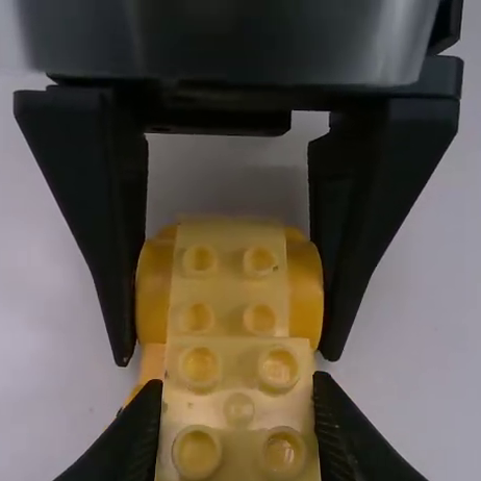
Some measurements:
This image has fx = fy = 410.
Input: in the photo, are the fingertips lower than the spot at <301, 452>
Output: no
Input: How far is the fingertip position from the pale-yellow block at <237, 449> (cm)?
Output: 1.5 cm
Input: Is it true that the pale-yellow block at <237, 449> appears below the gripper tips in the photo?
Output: yes
